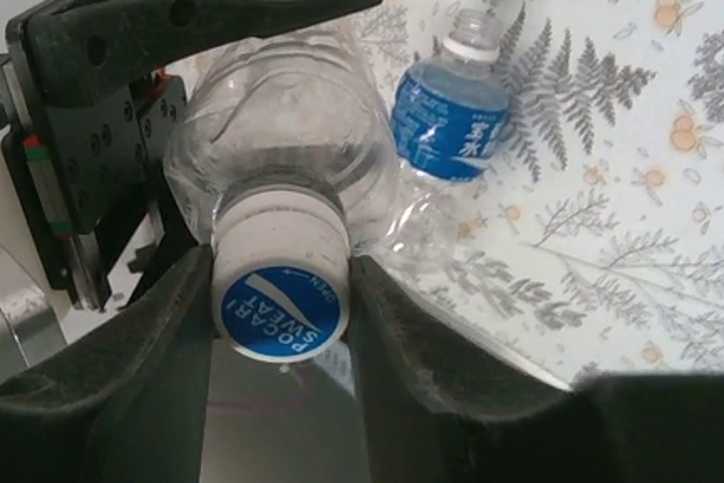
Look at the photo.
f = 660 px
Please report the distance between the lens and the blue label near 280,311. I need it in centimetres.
It's about 13.2 centimetres away.

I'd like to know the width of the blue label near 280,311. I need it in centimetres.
It's about 2.4 centimetres across.

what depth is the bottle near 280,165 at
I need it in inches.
6.4 inches from the camera.

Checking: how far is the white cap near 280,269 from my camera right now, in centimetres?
I'd estimate 12.8 centimetres.

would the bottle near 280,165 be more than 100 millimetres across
no

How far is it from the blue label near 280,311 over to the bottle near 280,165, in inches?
I'd say 1.7 inches.

